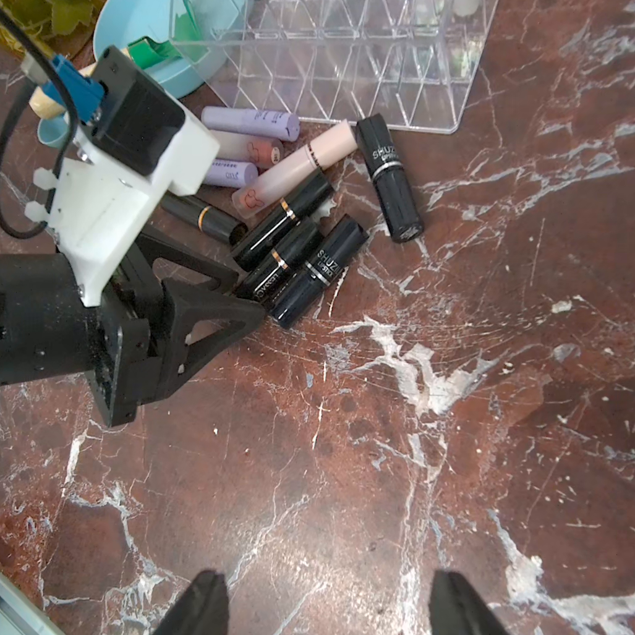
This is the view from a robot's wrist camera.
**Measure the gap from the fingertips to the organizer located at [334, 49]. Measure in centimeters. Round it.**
About 32 cm.

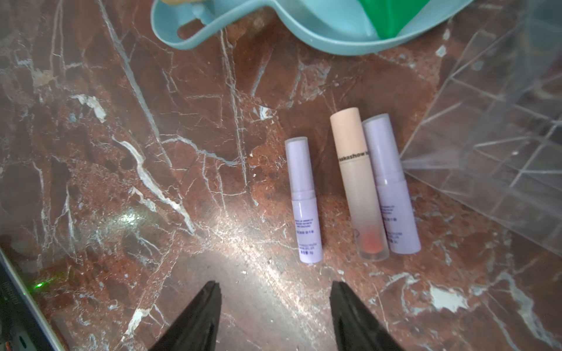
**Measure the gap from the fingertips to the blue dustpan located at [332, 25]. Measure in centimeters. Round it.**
About 16 cm.

